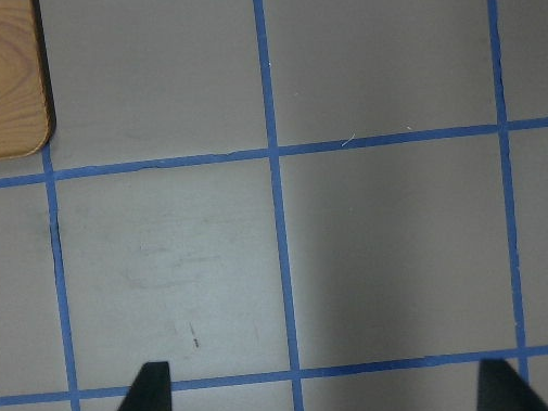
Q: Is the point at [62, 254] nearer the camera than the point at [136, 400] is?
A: nope
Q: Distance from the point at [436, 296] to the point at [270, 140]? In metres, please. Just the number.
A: 0.241
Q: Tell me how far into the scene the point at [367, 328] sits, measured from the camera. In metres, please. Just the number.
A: 0.536
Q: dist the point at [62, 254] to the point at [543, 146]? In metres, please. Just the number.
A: 0.521
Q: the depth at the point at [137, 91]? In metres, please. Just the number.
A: 0.530
